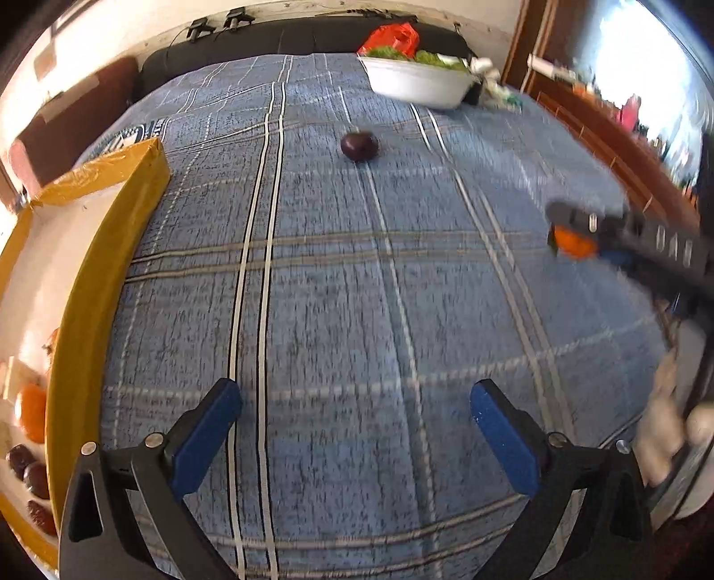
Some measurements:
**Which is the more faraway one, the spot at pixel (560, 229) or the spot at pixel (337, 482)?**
the spot at pixel (560, 229)

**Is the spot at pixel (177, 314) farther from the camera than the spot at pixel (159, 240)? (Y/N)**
N

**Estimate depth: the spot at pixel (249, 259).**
0.148 m

